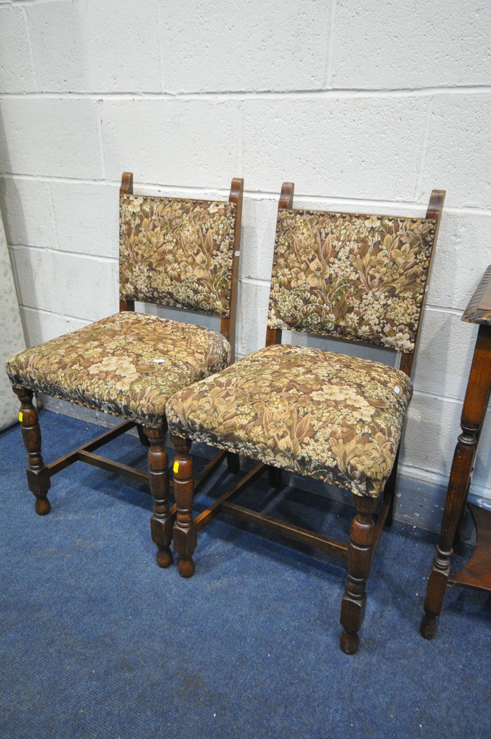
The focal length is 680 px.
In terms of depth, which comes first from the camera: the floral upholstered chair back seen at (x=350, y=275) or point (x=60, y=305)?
floral upholstered chair back seen at (x=350, y=275)
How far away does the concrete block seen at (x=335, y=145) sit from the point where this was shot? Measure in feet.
5.4
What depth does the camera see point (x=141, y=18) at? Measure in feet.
5.8
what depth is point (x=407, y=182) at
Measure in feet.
5.3
